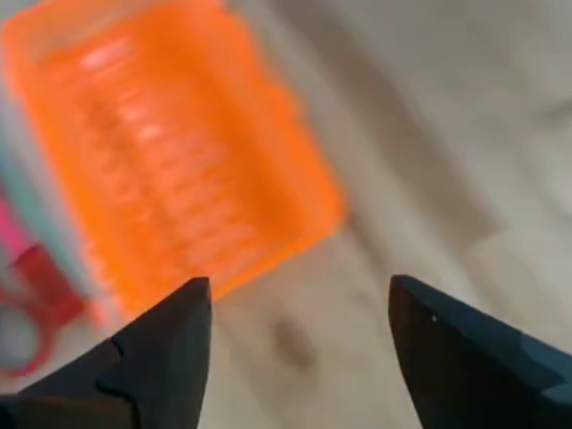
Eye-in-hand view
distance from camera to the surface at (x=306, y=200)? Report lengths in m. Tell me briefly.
The depth of the surface at (x=306, y=200) is 0.304 m.

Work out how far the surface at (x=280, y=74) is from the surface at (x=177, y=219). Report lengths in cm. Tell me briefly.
The surface at (x=177, y=219) lies at a distance from the surface at (x=280, y=74) of about 12.2 cm.

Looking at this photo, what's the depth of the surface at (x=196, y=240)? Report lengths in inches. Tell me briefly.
The surface at (x=196, y=240) lies at roughly 11.5 in from the camera.

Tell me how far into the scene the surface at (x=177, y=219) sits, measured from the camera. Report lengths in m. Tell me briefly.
The distance between the lens and the surface at (x=177, y=219) is 0.295 m.

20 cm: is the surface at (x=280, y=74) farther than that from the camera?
yes

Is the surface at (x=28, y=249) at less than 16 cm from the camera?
no

